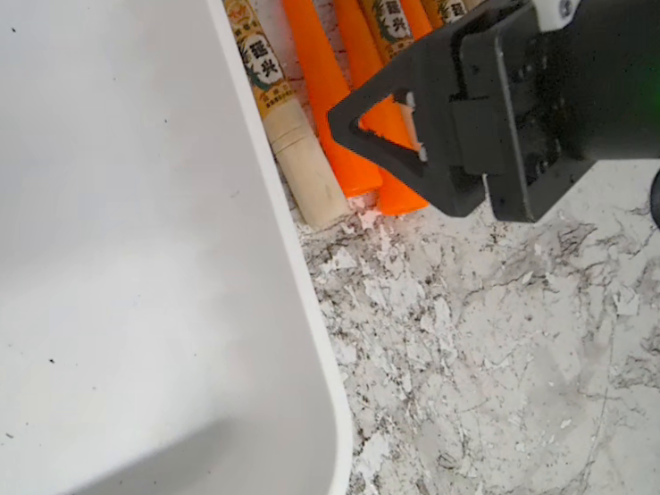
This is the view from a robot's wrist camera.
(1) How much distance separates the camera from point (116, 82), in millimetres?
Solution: 290 millimetres
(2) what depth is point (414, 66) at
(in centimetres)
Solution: 23.2 centimetres
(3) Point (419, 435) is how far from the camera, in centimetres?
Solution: 37.1 centimetres
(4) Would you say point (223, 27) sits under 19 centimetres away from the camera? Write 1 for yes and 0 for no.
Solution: 0
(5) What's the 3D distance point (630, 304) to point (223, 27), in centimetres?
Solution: 36.9 centimetres
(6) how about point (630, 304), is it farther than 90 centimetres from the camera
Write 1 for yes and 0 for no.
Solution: 0
